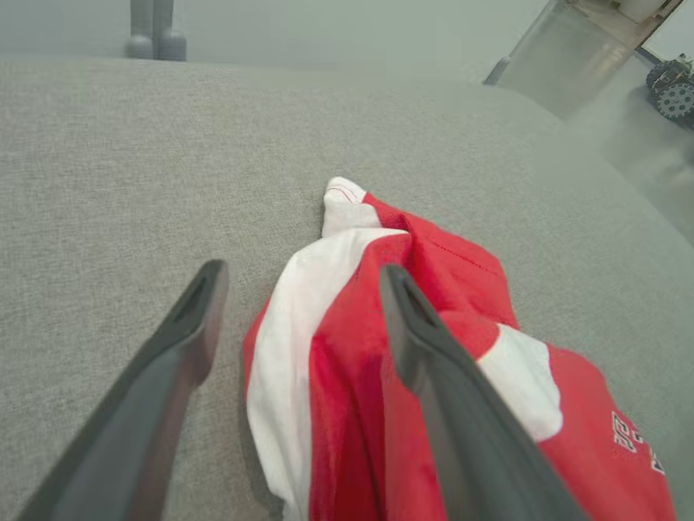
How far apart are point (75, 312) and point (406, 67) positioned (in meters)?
0.88

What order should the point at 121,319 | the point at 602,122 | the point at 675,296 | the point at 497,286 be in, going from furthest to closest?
the point at 602,122 > the point at 675,296 > the point at 497,286 > the point at 121,319

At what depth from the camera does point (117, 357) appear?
5.84 inches

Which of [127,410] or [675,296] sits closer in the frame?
[127,410]

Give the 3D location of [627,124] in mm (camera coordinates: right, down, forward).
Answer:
(1315, -641, 1956)

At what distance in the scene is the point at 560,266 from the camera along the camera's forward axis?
1.085ft

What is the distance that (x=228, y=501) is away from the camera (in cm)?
14.2

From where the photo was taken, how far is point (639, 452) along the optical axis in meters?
0.17

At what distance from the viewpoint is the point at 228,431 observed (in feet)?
0.51

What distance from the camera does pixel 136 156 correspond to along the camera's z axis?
0.21 m

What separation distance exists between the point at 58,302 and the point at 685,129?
2873 mm

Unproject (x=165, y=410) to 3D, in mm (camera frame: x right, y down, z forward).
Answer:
(-33, 28, 65)

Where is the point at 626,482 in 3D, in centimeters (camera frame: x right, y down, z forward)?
(10.4, 8.3, 15.5)

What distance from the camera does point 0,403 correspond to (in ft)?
0.40

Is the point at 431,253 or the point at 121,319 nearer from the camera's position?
the point at 121,319

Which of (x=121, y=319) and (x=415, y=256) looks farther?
(x=415, y=256)

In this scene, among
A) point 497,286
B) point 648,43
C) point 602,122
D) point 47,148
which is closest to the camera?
point 47,148

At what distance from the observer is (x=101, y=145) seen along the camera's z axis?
20.7 centimetres

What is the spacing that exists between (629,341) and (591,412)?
18.5 cm

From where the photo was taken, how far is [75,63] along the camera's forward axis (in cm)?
24.9

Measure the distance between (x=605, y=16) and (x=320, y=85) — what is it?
13.088ft

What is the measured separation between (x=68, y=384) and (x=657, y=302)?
0.45 meters

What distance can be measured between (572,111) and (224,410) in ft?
6.79
